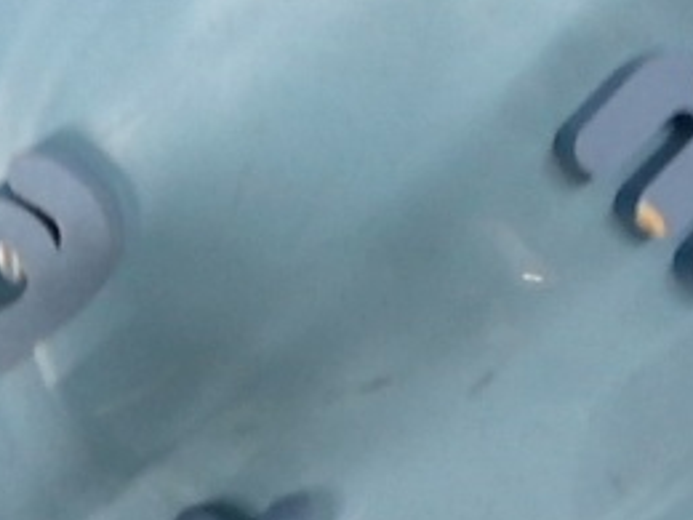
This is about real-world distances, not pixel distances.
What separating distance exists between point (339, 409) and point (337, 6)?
0.065m

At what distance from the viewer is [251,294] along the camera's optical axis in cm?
16.5

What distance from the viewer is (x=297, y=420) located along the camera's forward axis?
0.561 ft

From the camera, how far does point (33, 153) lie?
0.503 feet

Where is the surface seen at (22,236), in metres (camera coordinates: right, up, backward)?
(-0.049, 0.004, -0.155)

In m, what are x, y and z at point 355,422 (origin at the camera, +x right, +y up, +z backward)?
(0.001, -0.026, -0.171)

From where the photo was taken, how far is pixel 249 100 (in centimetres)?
15.8

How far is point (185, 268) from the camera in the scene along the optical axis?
164 millimetres

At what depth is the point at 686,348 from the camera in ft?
0.555

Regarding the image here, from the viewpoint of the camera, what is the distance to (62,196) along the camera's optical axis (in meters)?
0.153

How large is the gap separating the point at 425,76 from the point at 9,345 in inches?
3.03

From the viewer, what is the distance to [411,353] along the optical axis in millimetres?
169

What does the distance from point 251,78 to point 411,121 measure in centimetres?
2.5

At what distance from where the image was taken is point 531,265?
16.5 cm

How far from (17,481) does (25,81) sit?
65 millimetres

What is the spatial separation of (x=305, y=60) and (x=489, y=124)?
0.030 metres

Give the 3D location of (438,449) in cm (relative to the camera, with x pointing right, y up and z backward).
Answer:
(1.5, -3.1, -17.3)
